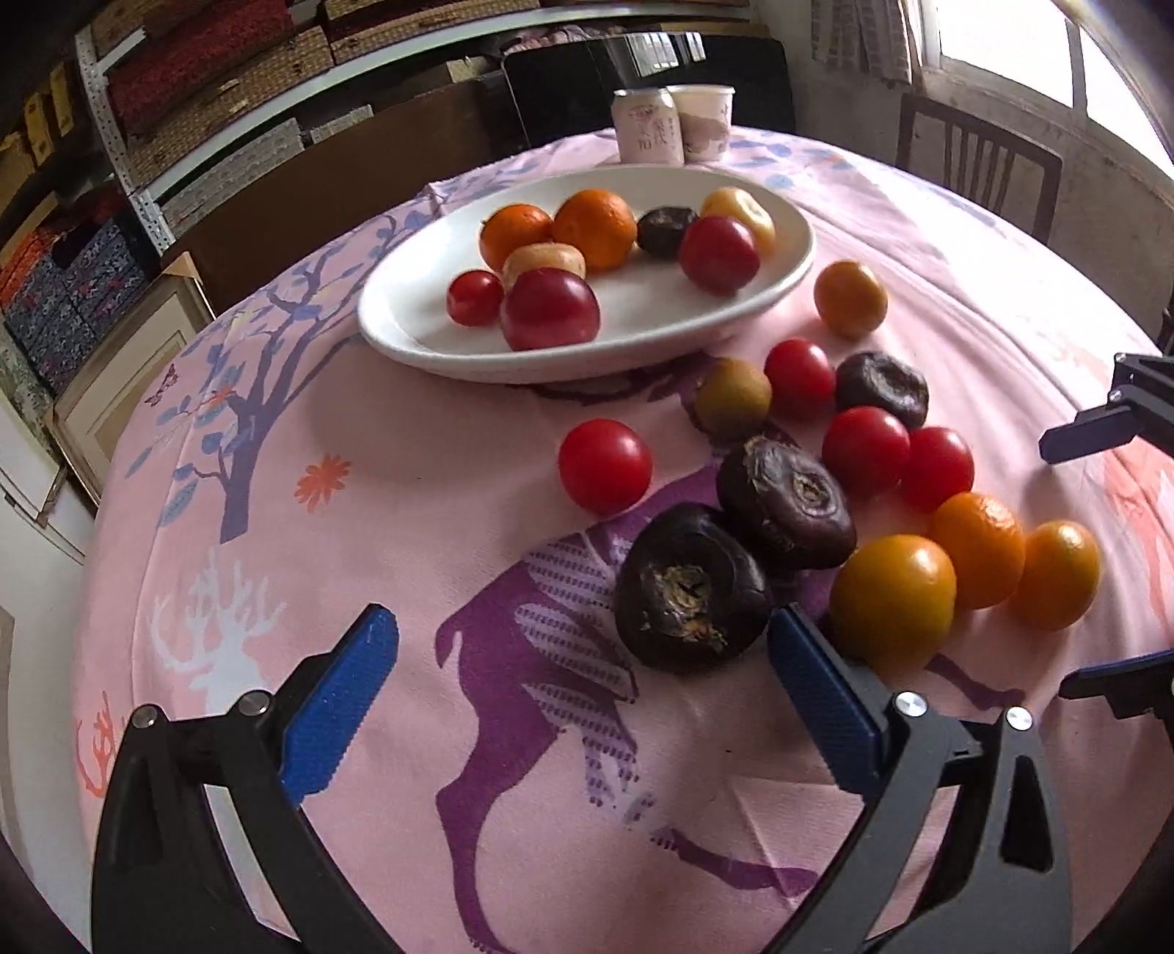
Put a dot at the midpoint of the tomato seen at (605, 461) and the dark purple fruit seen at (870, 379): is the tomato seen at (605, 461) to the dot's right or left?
left
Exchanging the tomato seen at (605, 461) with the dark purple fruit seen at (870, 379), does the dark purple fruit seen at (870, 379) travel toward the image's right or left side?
left
